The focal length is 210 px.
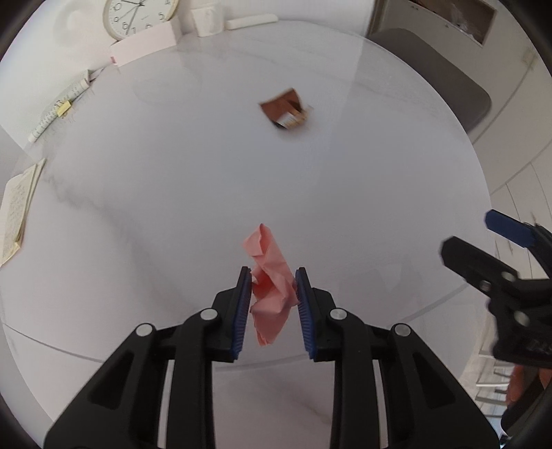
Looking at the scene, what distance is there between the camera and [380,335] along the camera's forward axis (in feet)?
0.225

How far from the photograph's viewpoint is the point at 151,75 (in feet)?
1.013

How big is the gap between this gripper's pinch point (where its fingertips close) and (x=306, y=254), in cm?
6.3

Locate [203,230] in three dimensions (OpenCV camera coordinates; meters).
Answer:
(-0.065, 0.005, 0.192)

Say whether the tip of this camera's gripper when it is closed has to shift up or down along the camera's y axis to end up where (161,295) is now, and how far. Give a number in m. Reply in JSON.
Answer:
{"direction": "down", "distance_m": 0.031}

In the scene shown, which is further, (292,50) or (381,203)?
(292,50)

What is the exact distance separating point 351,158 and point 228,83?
22.2cm

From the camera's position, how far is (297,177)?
0.213 metres

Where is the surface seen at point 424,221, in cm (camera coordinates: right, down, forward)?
(17.3, -0.4, 19.7)

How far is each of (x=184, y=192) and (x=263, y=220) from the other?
0.090 metres

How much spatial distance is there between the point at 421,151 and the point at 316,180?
0.179 meters

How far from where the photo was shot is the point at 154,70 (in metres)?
0.315

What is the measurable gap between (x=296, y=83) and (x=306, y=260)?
26.5 centimetres

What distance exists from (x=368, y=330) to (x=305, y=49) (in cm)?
48.7

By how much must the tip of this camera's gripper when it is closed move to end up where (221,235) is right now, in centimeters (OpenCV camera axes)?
(-4.6, -2.5, 6.1)

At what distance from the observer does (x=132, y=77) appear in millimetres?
315

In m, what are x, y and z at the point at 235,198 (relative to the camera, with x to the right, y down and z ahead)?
(-0.036, -0.026, 0.204)

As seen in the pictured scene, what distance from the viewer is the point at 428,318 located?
6.33 inches

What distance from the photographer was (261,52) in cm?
32.1

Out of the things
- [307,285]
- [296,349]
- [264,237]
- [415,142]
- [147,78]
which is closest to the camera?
[307,285]

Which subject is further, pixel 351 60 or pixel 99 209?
pixel 351 60

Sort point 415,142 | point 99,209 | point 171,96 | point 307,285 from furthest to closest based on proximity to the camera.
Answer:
point 171,96
point 415,142
point 99,209
point 307,285

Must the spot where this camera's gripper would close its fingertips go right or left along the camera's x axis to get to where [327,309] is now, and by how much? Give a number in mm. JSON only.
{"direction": "right", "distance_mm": 24}

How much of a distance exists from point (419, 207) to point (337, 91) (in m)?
0.210

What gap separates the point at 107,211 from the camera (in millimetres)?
200

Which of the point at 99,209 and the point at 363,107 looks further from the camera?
the point at 363,107

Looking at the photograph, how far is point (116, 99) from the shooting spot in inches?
11.29
